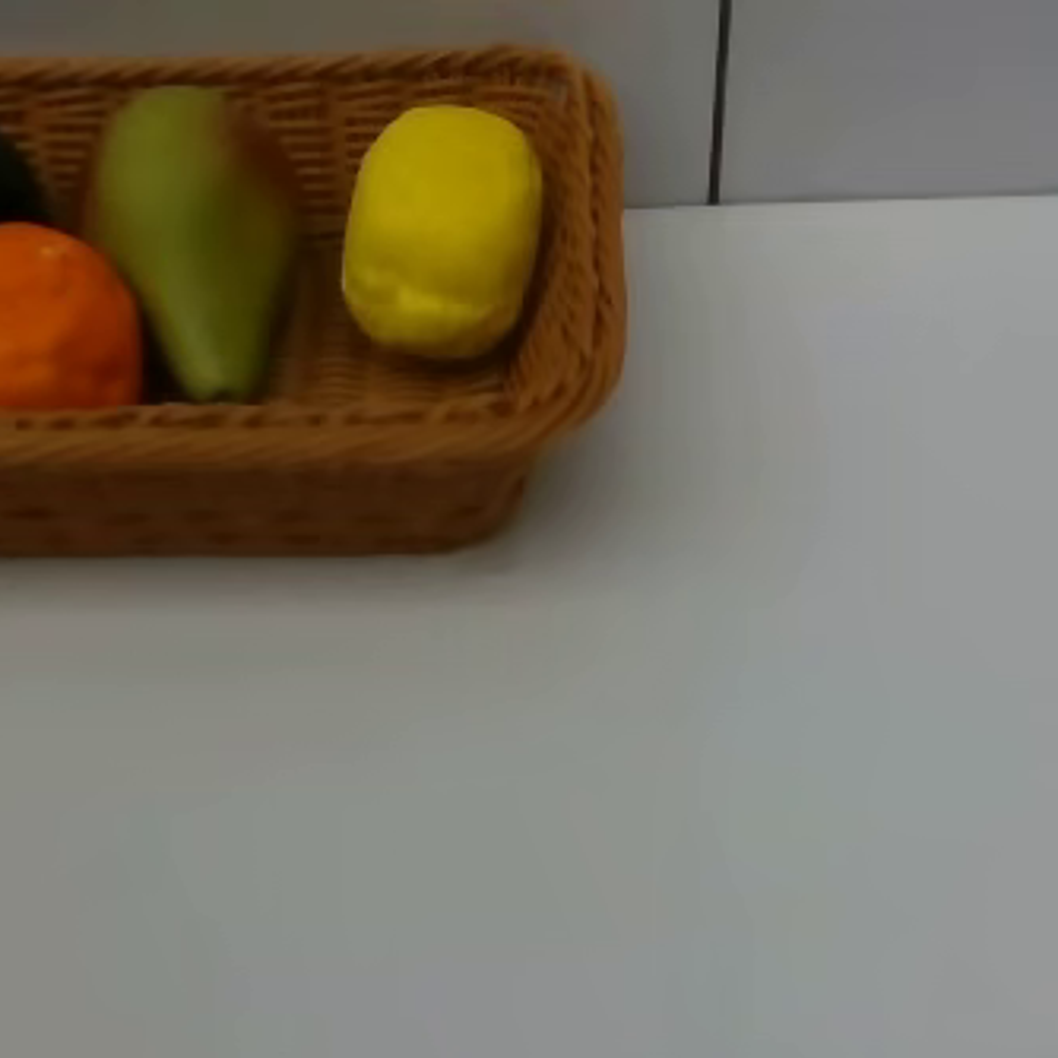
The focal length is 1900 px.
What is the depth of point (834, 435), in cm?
58.2
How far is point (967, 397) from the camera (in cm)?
59.0
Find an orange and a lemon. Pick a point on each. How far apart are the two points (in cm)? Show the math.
Orange: at (17, 318), depth ≈ 53.5 cm
Lemon: at (445, 207), depth ≈ 55.5 cm
Offset across the image ≈ 12.5 cm
Depth offset = 55.5 - 53.5 = 2.0 cm
Straight-line distance = sqrt(offset across the image^2 + depth offset^2) = sqrt(12.5^2 + 2.0^2) = 12.7 cm
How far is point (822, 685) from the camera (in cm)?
51.2
